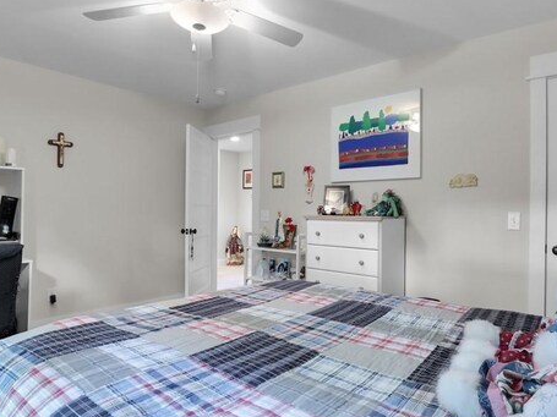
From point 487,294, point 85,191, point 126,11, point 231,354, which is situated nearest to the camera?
point 231,354

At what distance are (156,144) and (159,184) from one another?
1.45 ft

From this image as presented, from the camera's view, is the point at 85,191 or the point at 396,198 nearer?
the point at 396,198

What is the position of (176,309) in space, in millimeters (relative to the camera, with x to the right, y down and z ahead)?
(-420, 430, 1555)

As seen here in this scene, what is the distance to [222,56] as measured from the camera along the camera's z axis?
3034 millimetres

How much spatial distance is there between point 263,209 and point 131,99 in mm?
1817

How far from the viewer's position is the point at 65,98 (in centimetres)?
361

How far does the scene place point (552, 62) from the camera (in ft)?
7.11

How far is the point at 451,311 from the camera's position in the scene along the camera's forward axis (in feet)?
4.88

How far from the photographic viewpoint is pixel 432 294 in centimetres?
267

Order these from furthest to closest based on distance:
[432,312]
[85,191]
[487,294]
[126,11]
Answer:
[85,191] → [487,294] → [126,11] → [432,312]

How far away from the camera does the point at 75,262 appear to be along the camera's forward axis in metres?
3.66

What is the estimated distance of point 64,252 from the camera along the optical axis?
3599 millimetres

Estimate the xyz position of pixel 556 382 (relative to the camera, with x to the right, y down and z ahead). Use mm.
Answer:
(508, 318, 601)

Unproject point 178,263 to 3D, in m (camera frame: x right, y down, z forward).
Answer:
(-1.18, 0.67, 4.45)

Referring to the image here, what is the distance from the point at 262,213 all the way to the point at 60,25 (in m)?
2.26

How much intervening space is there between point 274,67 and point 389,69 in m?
0.99

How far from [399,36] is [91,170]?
3.10m

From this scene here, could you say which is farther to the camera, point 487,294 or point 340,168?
point 340,168

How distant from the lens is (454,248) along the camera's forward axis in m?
2.58

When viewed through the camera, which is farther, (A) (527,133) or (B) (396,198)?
(B) (396,198)

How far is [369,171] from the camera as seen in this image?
121 inches

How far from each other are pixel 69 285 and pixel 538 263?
13.0 ft
